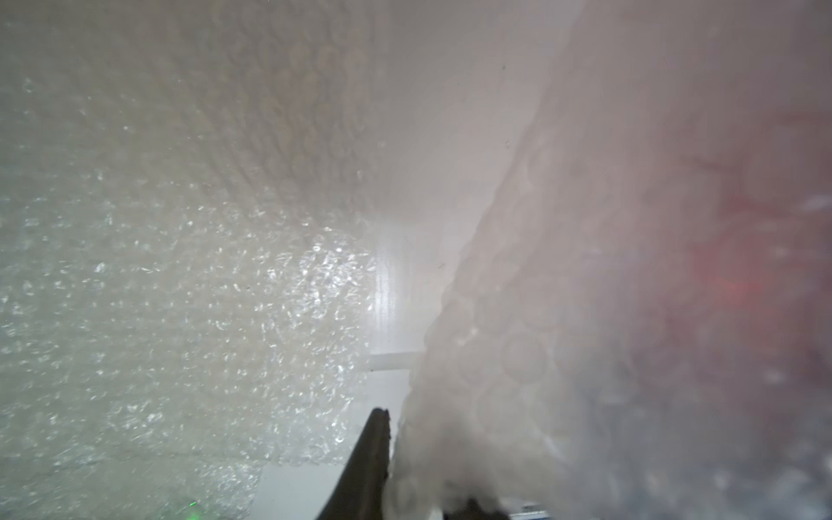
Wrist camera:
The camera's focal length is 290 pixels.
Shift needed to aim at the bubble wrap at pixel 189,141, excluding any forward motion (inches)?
Left 3.8 in, up 2.9 in.

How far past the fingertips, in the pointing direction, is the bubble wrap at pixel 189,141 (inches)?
Roughly 2.8 in.

